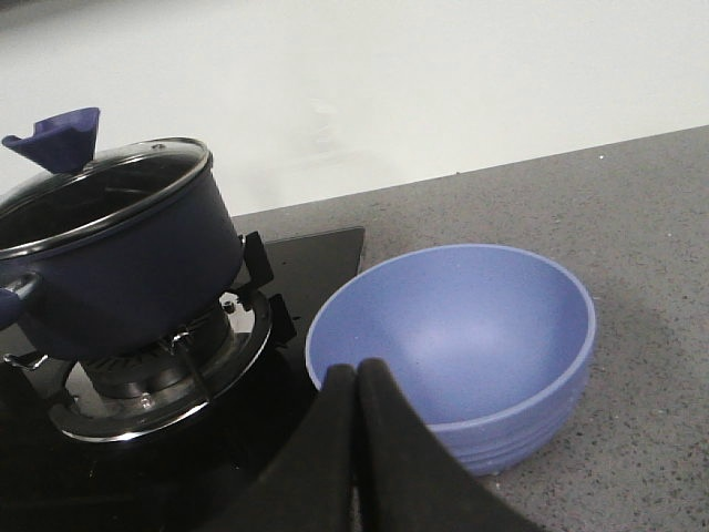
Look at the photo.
**What's the depth of pixel <17, 80> in this frame? A rough figure will do. Answer in a sentence.**
From where the picture was taken, pixel <17, 80> is about 599 millimetres away.

**Give the depth of pixel <162, 486> relative to the camera. A rough figure will do. Answer in a sentence.**
From the lens, pixel <162, 486> is about 324 millimetres away.

**For this image, is pixel <453, 81> less than 1200 millimetres away from the camera? Yes or no?**
Yes.

**Tell me the distance from the viewpoint to pixel <112, 256>. A rough figure will do. Answer in a sentence.**
Pixel <112, 256> lies at roughly 315 millimetres from the camera.

**Can you tell how far pixel <623, 370> is from the camera? A rough figure will do. Answer in a sentence.**
Judging by eye, pixel <623, 370> is 321 millimetres from the camera.

**Is pixel <334, 397> more than 67 millimetres from where the picture was taken? Yes or no?**
Yes.

**Could you estimate how far pixel <180, 451> is from the camera? A rough figure will do. Answer in a sentence.**
The camera sees pixel <180, 451> at a depth of 343 millimetres.

